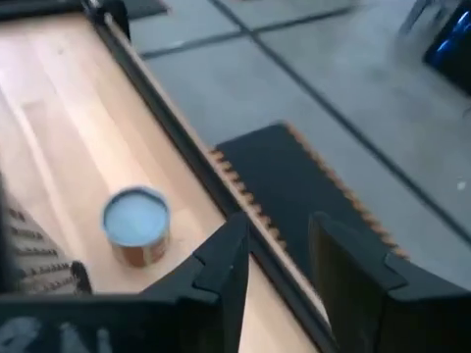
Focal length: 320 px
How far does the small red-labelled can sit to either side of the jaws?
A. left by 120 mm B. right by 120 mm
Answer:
A.
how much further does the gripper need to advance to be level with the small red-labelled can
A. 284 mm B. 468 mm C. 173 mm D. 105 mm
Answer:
C.
